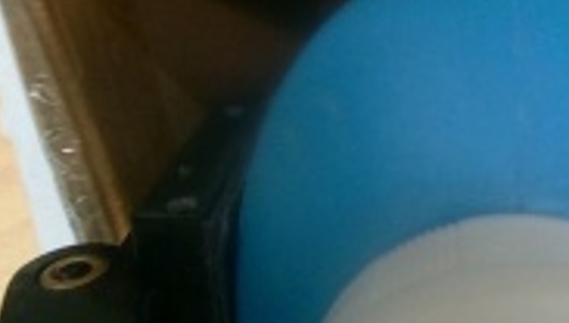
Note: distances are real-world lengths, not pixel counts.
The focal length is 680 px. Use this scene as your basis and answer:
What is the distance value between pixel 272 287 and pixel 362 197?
0.015 m

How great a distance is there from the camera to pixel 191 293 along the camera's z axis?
0.076 m

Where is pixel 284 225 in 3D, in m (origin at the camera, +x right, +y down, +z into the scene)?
(0.000, 0.007, 0.076)

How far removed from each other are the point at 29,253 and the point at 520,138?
29.2 cm

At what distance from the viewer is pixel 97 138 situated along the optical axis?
103 millimetres

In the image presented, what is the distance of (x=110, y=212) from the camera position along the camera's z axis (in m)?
0.103

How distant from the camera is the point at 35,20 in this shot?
0.095 metres

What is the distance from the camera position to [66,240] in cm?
30.2

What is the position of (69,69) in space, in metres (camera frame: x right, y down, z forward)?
(-0.029, -0.013, 0.099)

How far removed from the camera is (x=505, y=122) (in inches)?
2.67

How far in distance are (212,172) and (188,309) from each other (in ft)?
0.051

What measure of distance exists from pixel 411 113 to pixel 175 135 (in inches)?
2.45

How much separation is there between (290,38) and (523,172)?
0.482 feet

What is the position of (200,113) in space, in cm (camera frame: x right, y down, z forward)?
(-1.6, -1.0, 13.6)

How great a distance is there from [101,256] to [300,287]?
0.021 m

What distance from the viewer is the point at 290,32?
0.681ft

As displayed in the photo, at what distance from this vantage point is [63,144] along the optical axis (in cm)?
9.9

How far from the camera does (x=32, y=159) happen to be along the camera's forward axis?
0.986 feet
